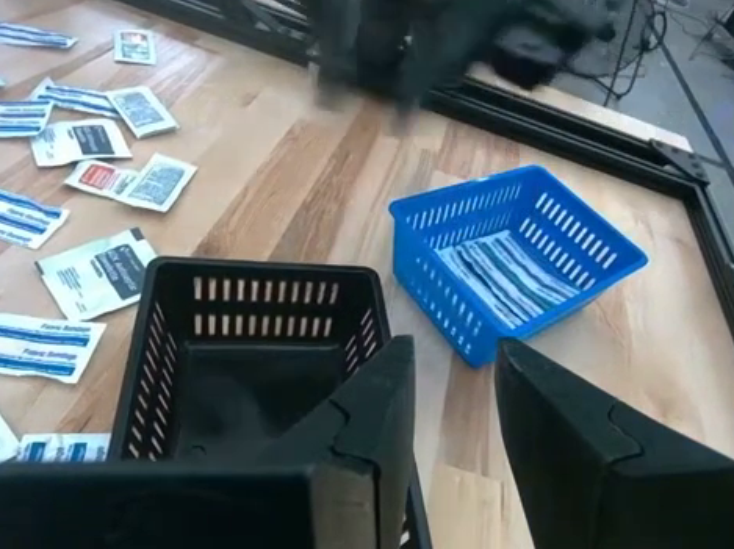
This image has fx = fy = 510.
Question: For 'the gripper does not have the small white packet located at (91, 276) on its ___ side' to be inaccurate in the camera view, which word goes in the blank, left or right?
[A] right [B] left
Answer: [B] left

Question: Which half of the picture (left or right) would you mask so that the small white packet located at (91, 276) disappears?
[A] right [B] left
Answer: [B] left

